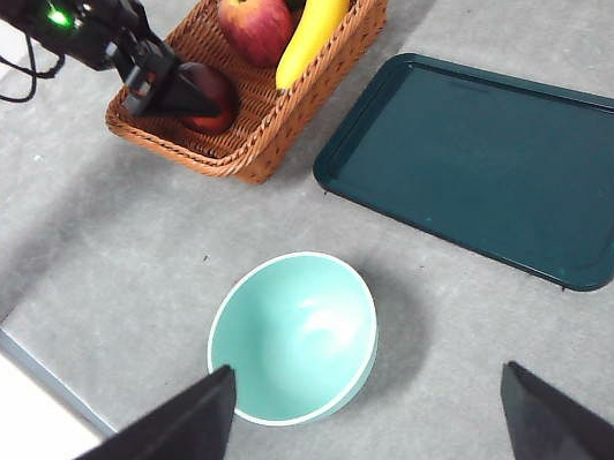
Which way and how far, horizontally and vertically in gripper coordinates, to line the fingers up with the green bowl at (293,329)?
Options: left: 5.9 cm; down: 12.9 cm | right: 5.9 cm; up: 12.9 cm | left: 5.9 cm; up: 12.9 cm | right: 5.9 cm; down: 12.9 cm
left: 5.9 cm; down: 12.9 cm
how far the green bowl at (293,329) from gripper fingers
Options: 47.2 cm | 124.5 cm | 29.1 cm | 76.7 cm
29.1 cm
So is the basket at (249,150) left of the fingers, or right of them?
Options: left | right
left
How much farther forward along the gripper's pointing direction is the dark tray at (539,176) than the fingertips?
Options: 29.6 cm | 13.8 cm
29.6 cm
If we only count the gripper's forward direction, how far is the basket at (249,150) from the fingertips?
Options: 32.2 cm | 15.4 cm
32.2 cm
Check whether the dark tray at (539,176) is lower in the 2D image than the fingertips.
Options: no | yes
no
